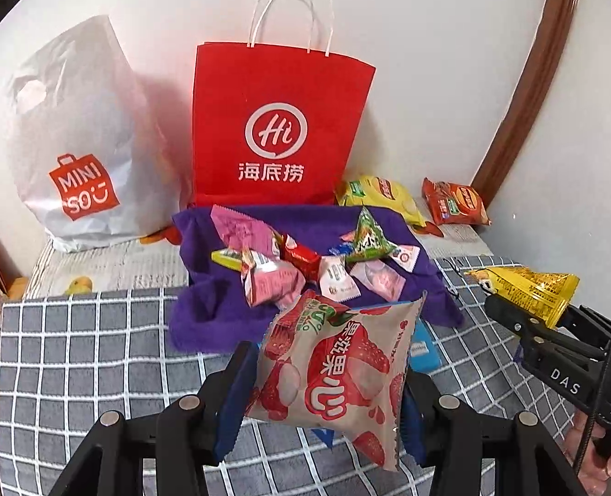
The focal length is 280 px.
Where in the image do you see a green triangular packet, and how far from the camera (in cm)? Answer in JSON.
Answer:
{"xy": [369, 239], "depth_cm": 36.7}

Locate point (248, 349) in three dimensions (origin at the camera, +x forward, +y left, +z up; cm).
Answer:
(10.2, 2.2, -3.8)

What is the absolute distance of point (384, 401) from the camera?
81 millimetres

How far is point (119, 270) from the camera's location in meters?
0.328

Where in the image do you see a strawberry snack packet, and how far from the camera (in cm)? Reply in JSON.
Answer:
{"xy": [336, 375], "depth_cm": 9.3}

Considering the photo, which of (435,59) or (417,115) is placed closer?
(435,59)

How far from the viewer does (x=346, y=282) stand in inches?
14.25

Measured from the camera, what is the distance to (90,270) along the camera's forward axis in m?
0.317

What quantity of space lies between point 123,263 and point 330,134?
343 mm

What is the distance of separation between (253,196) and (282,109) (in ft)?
0.462

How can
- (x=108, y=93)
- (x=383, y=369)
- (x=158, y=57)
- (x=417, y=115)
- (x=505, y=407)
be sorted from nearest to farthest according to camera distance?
1. (x=383, y=369)
2. (x=108, y=93)
3. (x=505, y=407)
4. (x=158, y=57)
5. (x=417, y=115)

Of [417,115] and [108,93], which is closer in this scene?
[108,93]

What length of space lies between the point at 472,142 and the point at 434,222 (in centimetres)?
25.4

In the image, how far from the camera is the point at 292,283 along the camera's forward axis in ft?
0.971

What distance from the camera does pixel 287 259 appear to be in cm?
34.7

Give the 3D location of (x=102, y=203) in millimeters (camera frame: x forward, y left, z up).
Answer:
(301, 269, 66)

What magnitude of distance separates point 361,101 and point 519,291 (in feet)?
1.015

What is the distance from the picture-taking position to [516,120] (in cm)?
50.9

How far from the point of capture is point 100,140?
24.6 cm
